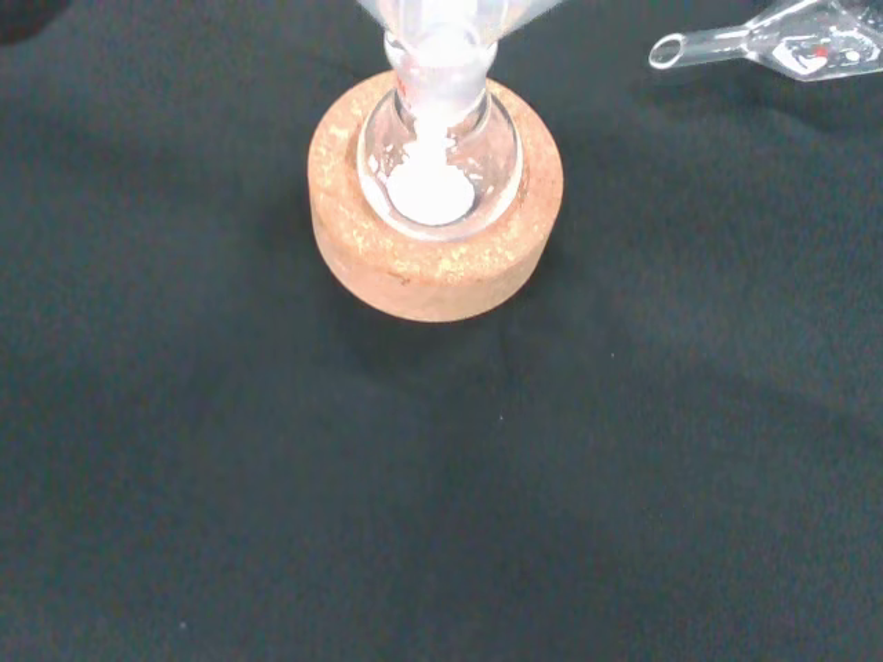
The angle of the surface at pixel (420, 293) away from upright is 1°.
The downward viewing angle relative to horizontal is 66°.
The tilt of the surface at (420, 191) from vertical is 50°.
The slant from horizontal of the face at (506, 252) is 4°.
